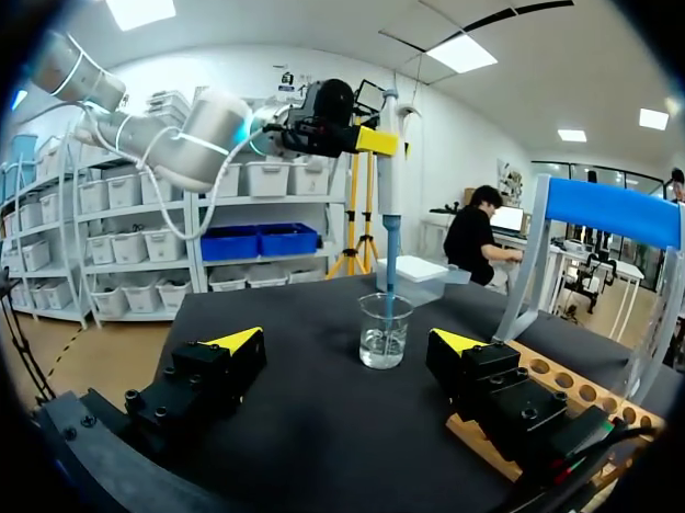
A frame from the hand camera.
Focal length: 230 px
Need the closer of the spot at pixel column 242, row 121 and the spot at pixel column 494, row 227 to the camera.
the spot at pixel column 242, row 121

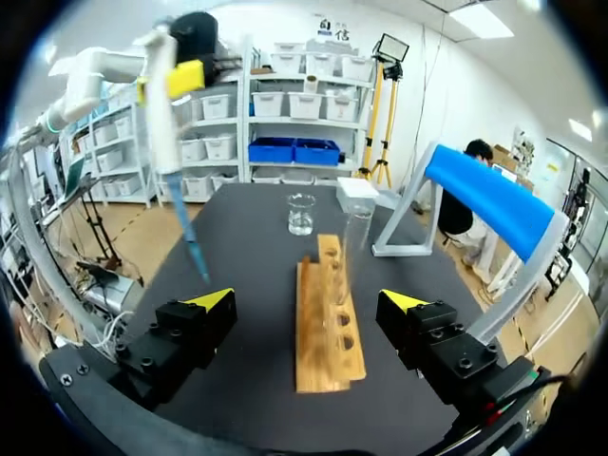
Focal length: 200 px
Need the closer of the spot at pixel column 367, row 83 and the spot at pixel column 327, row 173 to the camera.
the spot at pixel column 367, row 83

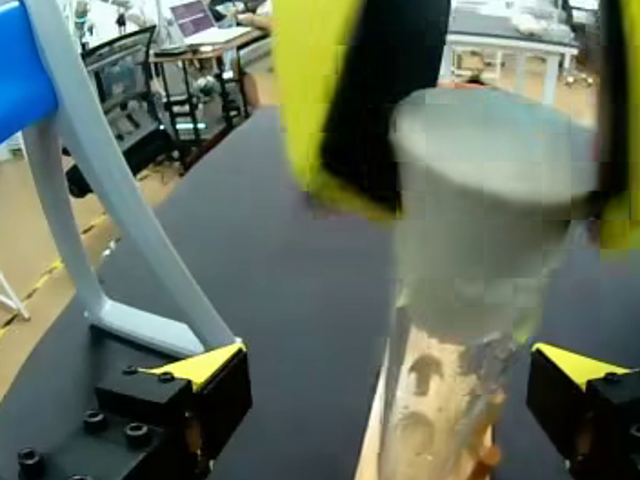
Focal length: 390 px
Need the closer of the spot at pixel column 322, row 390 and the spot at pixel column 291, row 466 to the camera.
the spot at pixel column 291, row 466

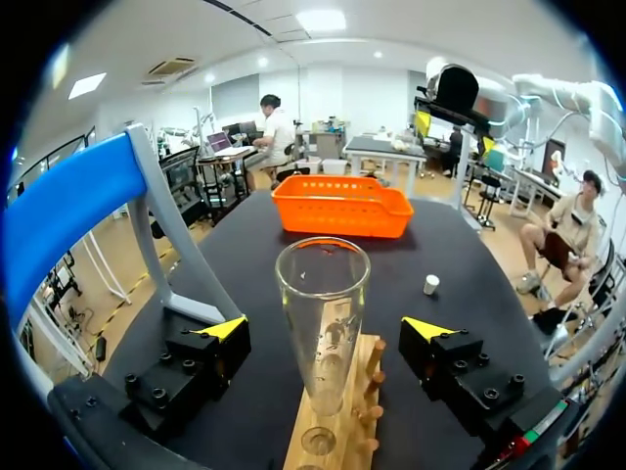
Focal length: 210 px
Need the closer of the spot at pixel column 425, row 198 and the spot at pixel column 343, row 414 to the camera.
the spot at pixel column 343, row 414

